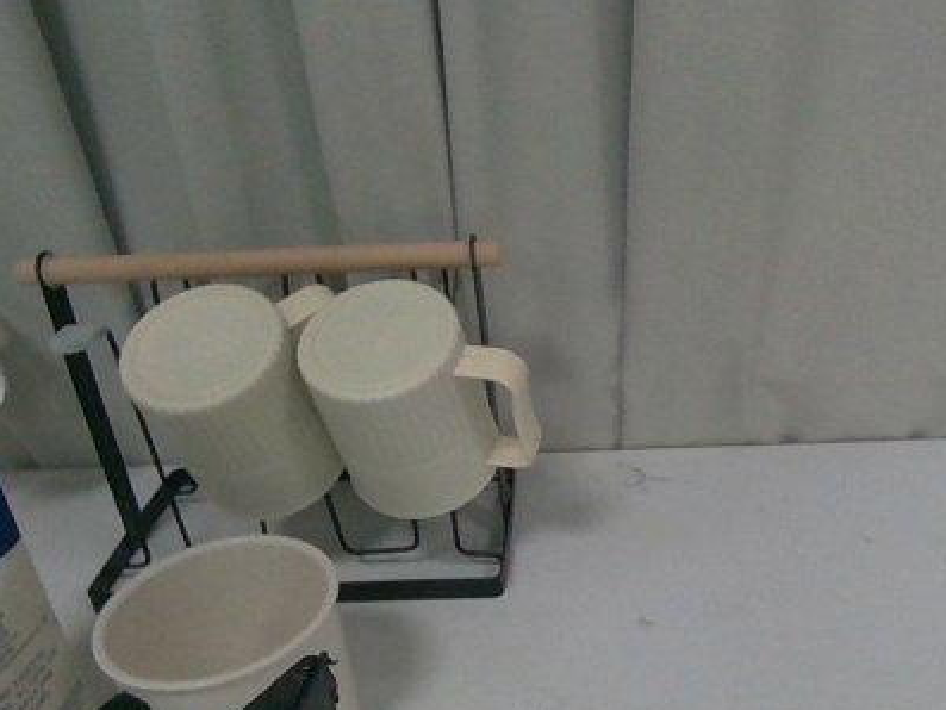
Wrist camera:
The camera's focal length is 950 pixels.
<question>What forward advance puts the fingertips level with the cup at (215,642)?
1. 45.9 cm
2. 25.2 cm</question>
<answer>2</answer>
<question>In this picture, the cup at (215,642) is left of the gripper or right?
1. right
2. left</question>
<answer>2</answer>
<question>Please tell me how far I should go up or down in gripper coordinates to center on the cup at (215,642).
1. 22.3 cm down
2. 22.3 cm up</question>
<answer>1</answer>
